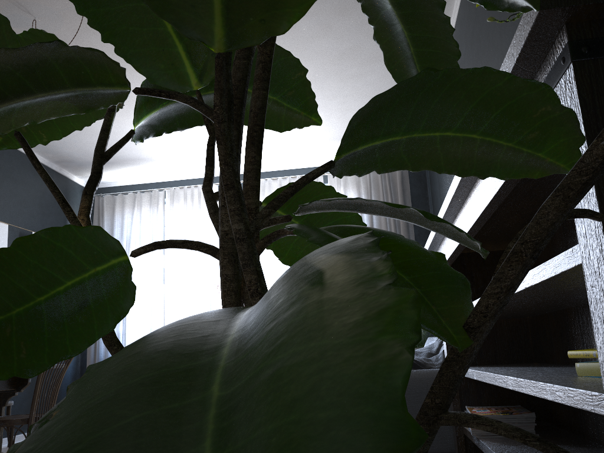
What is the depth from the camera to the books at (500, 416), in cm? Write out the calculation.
Edges: (467, 413), (535, 414)
Physical size parallel to the image plane ~ 26.3 cm
Apparent size = sqrt((535 - 467)**2 + (414 - 413)**2) = 68 px
Focal length ~ 520 px
Distance from the camera = focal length * physical size / apparent size = 520 * 26.3 / 68 = 201.1 cm
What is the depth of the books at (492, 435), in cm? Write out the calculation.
Edges: (469, 432), (534, 433)
Physical size parallel to the image plane ~ 25.3 cm
Apparent size = sqrt((534 - 469)**2 + (433 - 432)**2) = 65 px
Distance from the camera = focal length * physical size / apparent size = 520 * 25.3 / 65 = 202.4 cm
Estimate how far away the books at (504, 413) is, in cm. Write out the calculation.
Edges: (467, 412), (534, 413)
Physical size parallel to the image plane ~ 26.3 cm
Apparent size = sqrt((534 - 467)**2 + (413 - 412)**2) = 67 px
Distance from the camera = focal length * physical size / apparent size = 520 * 26.3 / 67 = 204.1 cm
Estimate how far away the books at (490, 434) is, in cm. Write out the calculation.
Edges: (469, 432), (535, 432)
Physical size parallel to the image plane ~ 25.6 cm
Apparent size = 535 - 469 = 66 px
Distance from the camera = focal length * physical size / apparent size = 520 * 25.6 / 66 = 201.7 cm
